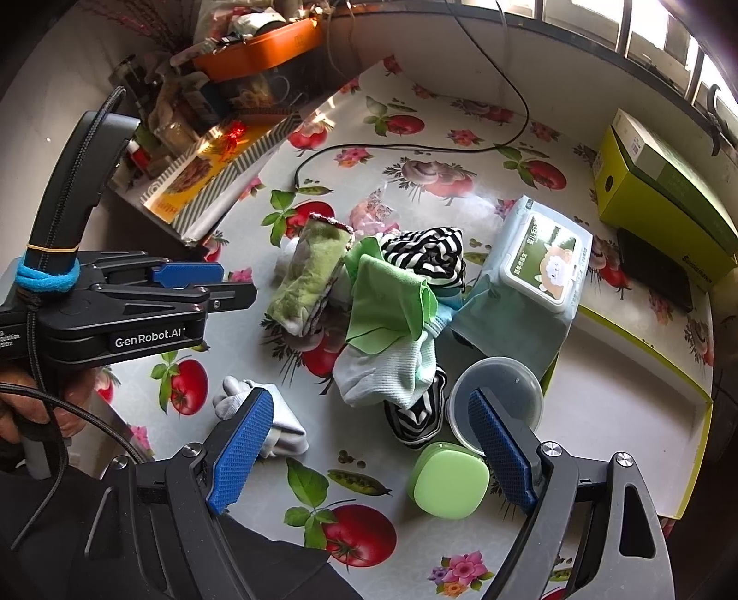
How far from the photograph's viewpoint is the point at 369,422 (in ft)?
0.784

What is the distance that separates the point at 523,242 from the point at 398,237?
113mm

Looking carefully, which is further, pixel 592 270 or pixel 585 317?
pixel 592 270

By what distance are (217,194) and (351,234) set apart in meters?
0.322

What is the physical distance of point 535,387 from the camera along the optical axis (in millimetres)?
171

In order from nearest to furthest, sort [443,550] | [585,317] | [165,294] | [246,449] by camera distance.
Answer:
[246,449] → [165,294] → [443,550] → [585,317]

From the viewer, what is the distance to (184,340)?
0.372 feet

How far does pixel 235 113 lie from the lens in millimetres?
513

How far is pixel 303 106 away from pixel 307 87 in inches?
2.11

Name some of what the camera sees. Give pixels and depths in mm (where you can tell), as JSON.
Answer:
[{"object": "green rabbit towel", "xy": [314, 272], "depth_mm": 243}, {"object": "white sock", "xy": [387, 370], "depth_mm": 201}, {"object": "bright green cloth", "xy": [387, 309], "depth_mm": 228}, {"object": "round lidded tub", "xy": [499, 392]}, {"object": "yellow-green box", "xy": [664, 195]}, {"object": "green case", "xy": [450, 485], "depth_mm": 156}]

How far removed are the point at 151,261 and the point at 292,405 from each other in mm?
178

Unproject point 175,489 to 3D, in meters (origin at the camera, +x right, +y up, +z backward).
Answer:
(-0.054, -0.049, -0.054)

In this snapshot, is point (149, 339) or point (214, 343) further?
point (214, 343)

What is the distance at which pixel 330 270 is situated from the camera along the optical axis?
0.250 m

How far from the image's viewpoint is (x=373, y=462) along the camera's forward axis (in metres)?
0.224

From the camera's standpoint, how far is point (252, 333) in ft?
0.960

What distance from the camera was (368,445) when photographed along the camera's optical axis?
0.757ft

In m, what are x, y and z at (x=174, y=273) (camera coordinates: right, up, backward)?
(-0.139, 0.029, -0.168)
